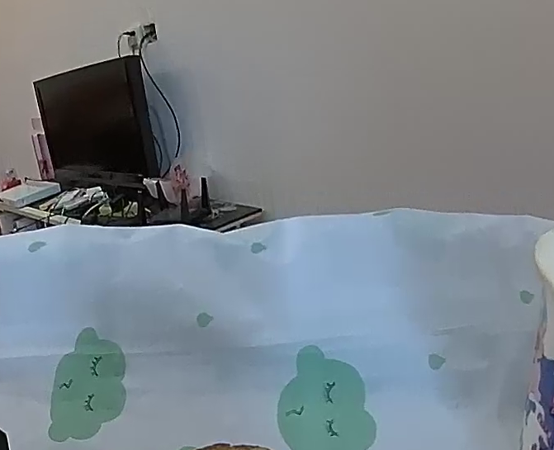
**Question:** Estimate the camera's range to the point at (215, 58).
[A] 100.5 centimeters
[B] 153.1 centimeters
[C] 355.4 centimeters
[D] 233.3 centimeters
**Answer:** B

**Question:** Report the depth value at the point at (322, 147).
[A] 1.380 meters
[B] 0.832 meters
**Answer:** A

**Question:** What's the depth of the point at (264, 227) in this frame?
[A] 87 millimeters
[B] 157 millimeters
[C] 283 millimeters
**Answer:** C

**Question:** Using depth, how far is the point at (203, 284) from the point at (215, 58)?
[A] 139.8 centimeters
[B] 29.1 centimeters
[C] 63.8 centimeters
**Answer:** A

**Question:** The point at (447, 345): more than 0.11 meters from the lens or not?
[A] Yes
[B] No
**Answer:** A

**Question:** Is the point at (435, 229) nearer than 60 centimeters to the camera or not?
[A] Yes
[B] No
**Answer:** A

